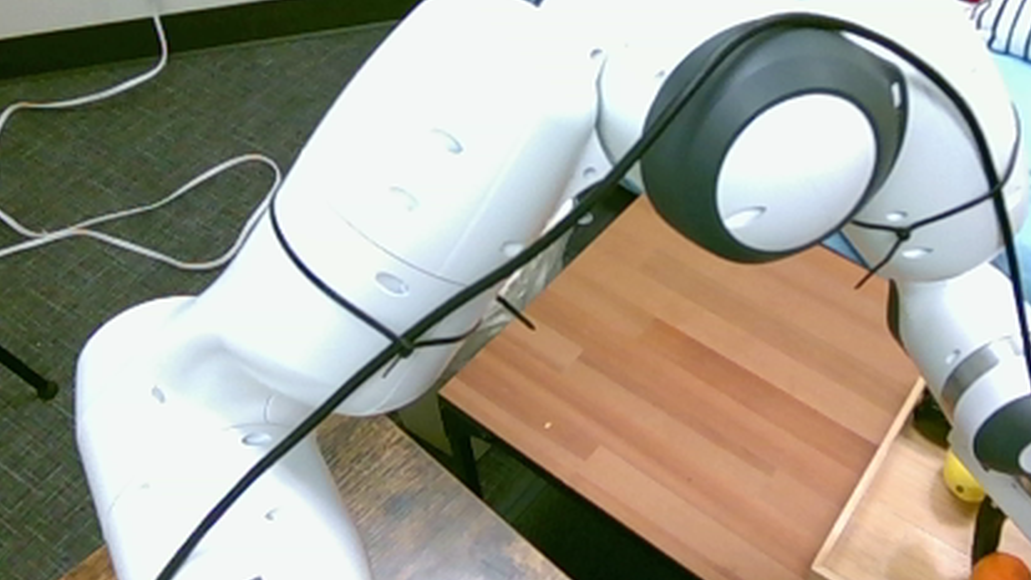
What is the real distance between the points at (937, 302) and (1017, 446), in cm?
11.8
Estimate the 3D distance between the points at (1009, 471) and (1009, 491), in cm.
17.6
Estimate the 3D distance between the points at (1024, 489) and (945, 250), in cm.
39.9
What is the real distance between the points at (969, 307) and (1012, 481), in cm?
20.7
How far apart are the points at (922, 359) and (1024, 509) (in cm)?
19.7
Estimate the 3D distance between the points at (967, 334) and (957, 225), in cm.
22.7
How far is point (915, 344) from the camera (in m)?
0.738
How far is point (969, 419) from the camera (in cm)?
68.0
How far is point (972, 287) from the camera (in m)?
0.726
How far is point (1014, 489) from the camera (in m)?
0.825
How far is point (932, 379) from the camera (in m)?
0.720
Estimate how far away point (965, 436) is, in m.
0.692
